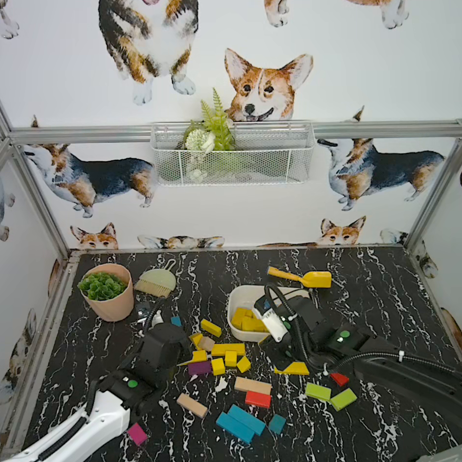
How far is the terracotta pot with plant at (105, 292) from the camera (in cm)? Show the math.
Edges: (105, 263), (105, 320)
Actual span: about 16.1 cm
Apparent span = 320 - 263 = 57 px
Focal length: about 370 px
Distance from the camera = focal length * actual span / apparent span = 370 * 16.1 / 57 = 104.5 cm
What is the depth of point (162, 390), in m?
0.613
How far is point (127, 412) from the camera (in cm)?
55.1
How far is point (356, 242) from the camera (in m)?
1.290
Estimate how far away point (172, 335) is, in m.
0.630
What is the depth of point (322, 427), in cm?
86.3
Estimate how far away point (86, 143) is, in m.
0.958
